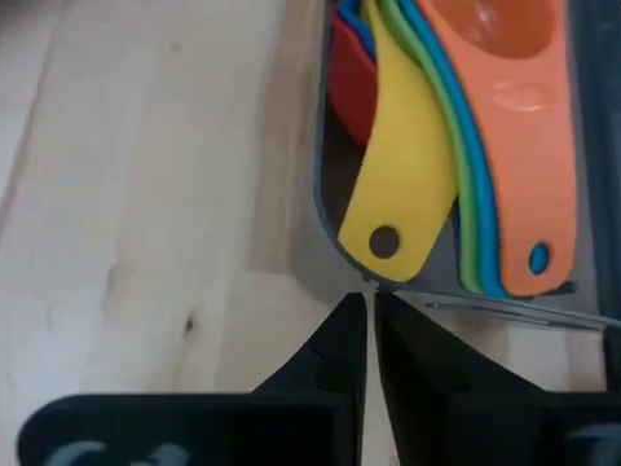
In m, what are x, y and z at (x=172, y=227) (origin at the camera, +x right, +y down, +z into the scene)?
(-0.057, -0.002, 0.178)

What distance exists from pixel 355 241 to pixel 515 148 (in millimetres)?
56

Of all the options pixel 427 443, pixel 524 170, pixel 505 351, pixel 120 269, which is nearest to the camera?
pixel 427 443

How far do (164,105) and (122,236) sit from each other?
0.205 feet

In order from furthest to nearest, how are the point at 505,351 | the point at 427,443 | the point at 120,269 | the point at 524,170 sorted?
the point at 505,351 > the point at 120,269 > the point at 524,170 > the point at 427,443

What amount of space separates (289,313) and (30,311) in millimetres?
97

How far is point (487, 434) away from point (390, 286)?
9.4 cm

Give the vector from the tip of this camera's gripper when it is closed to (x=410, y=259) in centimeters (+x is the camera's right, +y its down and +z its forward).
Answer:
(1.6, -1.2, 2.1)

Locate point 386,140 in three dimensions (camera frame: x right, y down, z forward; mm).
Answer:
(24, -29, 130)

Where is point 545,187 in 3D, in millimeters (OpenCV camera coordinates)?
(72, -14, 124)

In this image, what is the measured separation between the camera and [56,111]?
18.2 cm

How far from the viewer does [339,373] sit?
0.06m

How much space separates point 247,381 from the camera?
0.548 feet

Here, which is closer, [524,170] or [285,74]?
[524,170]

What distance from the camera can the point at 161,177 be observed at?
0.599 ft

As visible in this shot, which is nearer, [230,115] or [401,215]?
[401,215]

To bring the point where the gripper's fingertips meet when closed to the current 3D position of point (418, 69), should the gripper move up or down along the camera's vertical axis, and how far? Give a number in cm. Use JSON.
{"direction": "up", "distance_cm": 7.1}

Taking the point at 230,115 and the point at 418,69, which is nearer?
the point at 418,69

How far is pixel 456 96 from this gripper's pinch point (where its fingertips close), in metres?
0.07

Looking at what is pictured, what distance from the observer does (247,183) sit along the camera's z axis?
7.44 inches

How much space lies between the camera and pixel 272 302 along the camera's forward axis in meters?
0.18

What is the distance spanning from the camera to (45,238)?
0.17 meters

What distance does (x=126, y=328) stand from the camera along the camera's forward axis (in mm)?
164

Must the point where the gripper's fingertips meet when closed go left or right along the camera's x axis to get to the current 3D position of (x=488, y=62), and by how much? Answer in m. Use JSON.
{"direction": "right", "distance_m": 0.038}

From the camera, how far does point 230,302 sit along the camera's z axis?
0.17 metres

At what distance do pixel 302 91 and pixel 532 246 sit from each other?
132mm

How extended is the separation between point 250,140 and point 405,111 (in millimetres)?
87
